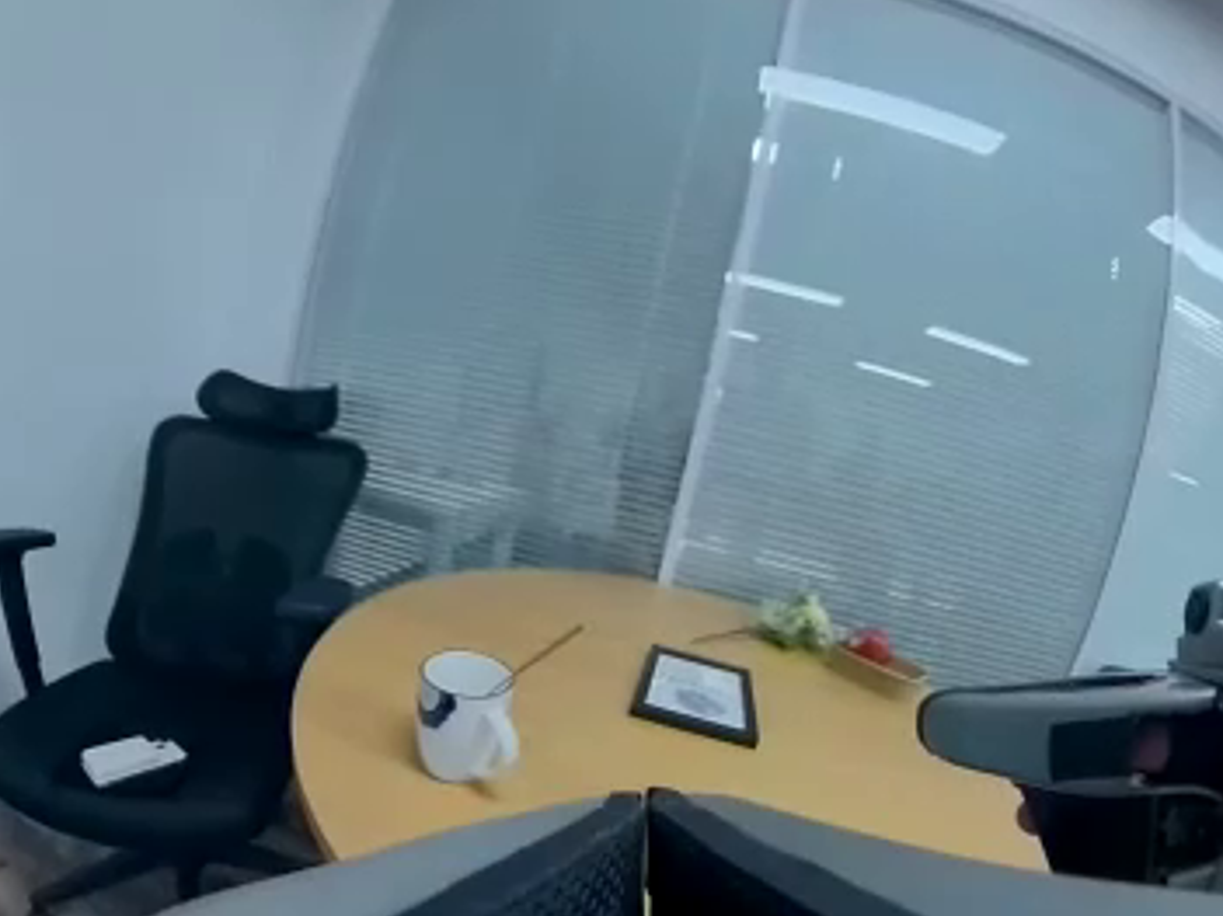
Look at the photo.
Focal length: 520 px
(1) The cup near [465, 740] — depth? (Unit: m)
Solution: 0.387 meters, roughly.
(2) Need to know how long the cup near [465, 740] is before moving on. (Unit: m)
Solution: 0.104 meters.
